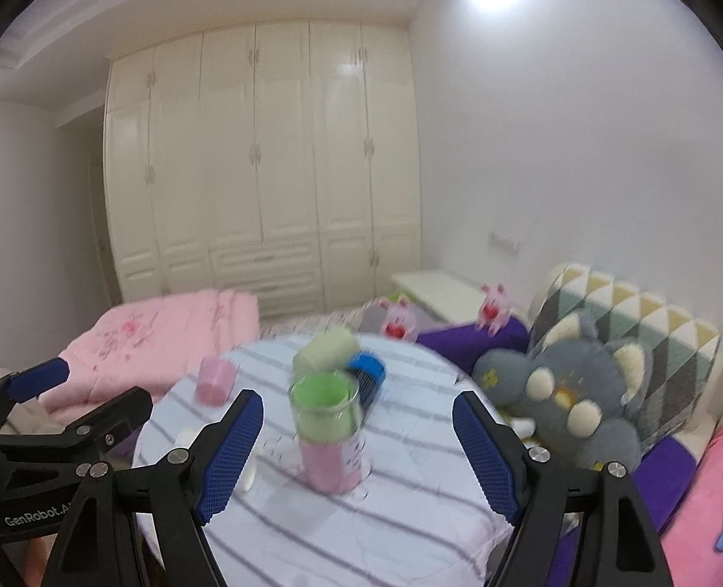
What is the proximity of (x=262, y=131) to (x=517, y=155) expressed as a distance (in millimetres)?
1583

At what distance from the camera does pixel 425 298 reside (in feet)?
5.132

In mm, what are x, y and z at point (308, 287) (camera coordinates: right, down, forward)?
(-385, -49, 2206)

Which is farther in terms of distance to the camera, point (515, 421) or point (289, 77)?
point (289, 77)

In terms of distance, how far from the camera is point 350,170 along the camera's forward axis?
204.0 cm

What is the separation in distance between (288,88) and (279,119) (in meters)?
0.260

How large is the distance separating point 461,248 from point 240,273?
1508mm

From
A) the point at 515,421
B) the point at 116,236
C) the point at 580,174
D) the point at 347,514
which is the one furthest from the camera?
the point at 116,236

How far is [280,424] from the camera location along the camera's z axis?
1.318 feet

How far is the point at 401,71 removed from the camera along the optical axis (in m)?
1.875

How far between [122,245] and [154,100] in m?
1.102

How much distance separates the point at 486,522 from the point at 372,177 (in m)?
2.160

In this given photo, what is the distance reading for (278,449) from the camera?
0.353 m

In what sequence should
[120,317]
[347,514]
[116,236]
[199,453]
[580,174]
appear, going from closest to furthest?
[199,453] < [347,514] < [580,174] < [120,317] < [116,236]

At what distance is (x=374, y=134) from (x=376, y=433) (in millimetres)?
2113

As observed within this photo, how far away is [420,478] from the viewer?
0.300 meters

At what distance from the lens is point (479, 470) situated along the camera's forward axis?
0.266 feet

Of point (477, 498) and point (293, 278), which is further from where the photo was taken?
point (293, 278)

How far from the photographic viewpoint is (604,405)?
526 millimetres

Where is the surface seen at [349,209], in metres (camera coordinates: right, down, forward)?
(-0.087, -0.609, 2.127)

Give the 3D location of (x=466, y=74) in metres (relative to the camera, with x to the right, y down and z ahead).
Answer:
(0.610, -1.300, 1.355)

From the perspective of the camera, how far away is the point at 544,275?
116.9 cm
